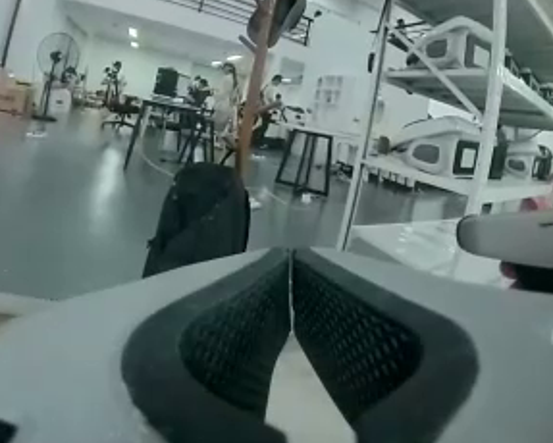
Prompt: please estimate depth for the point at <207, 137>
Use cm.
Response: 316.0 cm.

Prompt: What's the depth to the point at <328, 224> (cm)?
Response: 261.0 cm.

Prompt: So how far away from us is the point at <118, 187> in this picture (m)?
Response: 2.354 m.

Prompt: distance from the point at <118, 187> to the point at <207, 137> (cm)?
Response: 119.6 cm.

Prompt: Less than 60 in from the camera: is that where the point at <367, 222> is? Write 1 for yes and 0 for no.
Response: 0

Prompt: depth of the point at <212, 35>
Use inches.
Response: 201.6 in.

